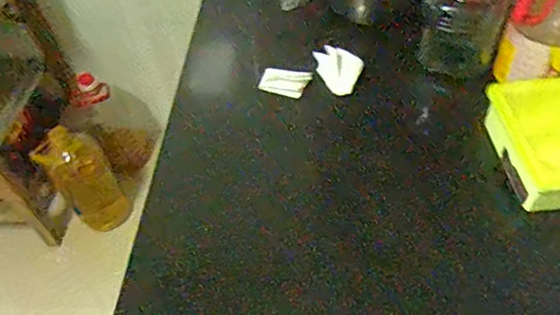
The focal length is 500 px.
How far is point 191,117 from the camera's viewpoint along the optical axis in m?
0.880

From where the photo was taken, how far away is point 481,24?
69.8cm

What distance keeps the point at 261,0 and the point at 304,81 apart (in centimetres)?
14.4

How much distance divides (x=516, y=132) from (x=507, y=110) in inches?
1.23

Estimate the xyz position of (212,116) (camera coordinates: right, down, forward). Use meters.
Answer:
(-0.118, -0.074, 0.893)

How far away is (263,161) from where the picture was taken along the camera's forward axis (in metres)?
0.684

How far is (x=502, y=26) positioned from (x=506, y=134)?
0.576 feet

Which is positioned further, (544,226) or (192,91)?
(192,91)

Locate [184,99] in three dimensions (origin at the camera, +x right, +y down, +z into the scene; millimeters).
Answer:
(-162, -100, 860)

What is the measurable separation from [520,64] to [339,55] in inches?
10.33

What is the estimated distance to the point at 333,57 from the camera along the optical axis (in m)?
0.768

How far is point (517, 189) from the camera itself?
1.988ft

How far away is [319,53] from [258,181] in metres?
0.237

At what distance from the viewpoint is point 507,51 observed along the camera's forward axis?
0.669 meters

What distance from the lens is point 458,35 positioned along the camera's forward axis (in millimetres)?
707

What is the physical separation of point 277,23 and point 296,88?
14.3 centimetres

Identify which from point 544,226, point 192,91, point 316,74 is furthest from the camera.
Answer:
point 192,91

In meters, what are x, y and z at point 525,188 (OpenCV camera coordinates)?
(0.301, 0.038, 0.595)

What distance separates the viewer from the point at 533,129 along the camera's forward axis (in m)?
0.613

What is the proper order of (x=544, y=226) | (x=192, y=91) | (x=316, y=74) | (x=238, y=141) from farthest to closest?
1. (x=192, y=91)
2. (x=316, y=74)
3. (x=238, y=141)
4. (x=544, y=226)

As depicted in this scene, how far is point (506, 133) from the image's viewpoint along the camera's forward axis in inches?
24.58

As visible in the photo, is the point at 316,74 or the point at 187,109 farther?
the point at 187,109
